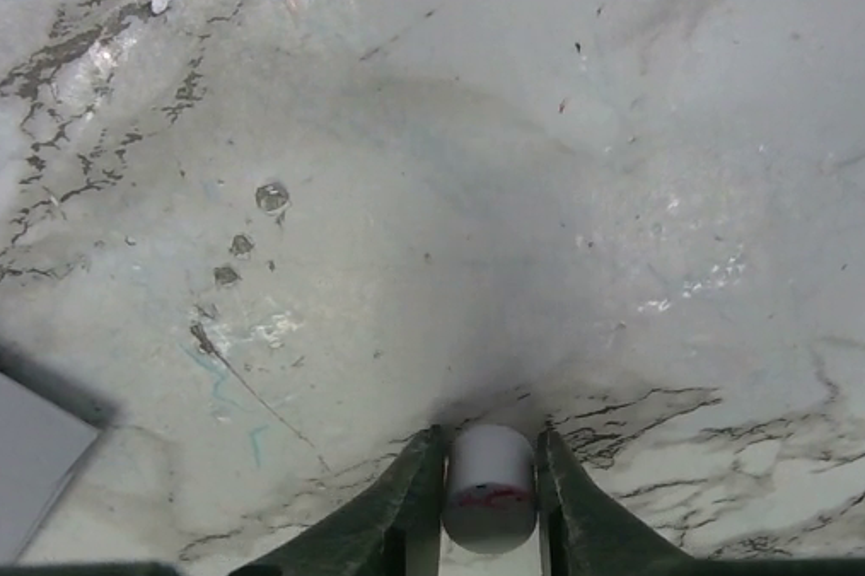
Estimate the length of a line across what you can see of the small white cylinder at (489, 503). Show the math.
True size ≈ 2.7 cm
Edges: (489, 425), (489, 552)
Size in the image = 552 − 425 = 127 px
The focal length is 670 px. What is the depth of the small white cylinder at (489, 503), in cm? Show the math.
Distance = focal length × true size ÷ size in the image = 670 × 2.7 ÷ 127 = 14.2 cm
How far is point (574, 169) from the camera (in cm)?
12.6
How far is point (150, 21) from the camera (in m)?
0.112
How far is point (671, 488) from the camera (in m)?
0.162
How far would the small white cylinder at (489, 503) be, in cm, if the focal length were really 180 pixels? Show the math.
Distance = focal length × true size ÷ size in the image = 180 × 2.7 ÷ 127 = 3.8 cm
